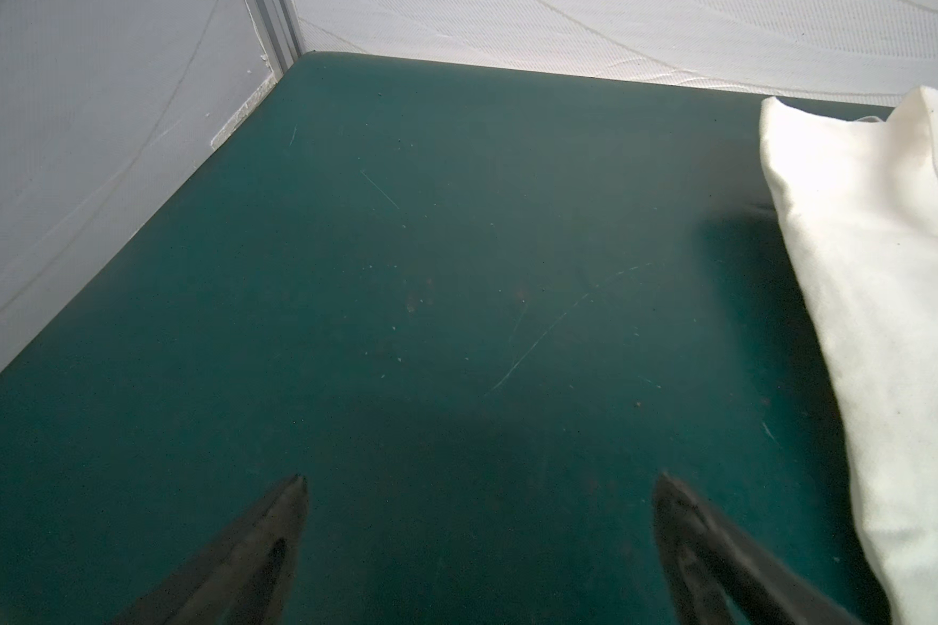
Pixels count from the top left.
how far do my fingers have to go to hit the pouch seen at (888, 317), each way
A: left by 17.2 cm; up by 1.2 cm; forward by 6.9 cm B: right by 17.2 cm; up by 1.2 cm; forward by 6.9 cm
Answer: B
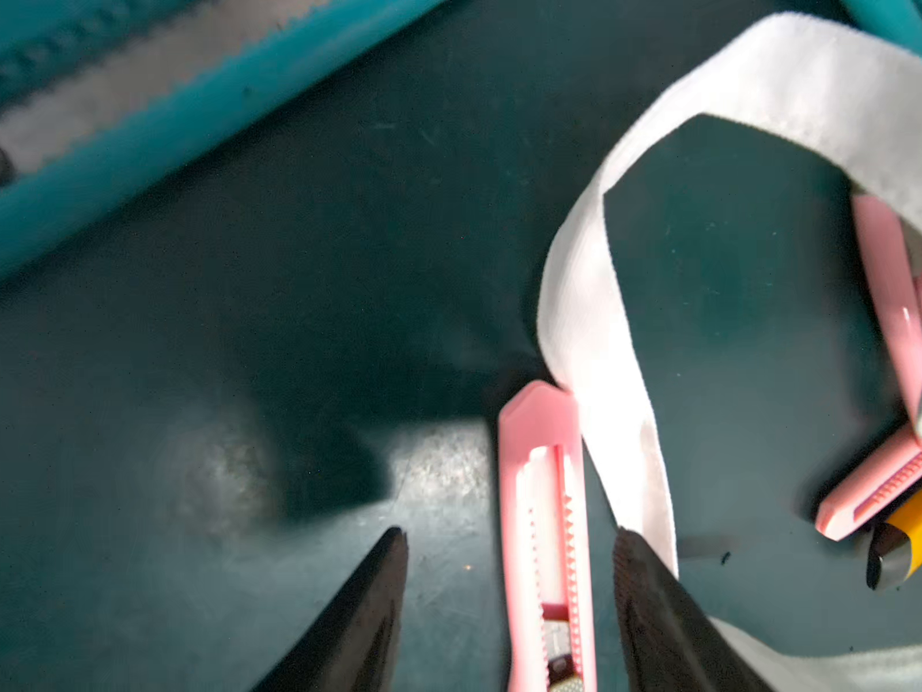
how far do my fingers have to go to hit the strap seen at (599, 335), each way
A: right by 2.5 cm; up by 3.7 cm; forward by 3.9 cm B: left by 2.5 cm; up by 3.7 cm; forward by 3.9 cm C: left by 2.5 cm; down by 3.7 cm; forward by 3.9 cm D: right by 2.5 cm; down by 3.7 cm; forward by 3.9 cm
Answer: A
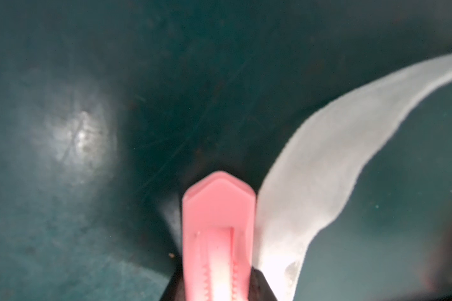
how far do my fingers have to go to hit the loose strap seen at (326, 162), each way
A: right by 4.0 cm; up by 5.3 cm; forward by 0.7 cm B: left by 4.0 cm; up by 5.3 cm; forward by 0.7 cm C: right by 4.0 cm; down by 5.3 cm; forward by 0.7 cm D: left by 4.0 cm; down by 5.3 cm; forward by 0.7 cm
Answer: A
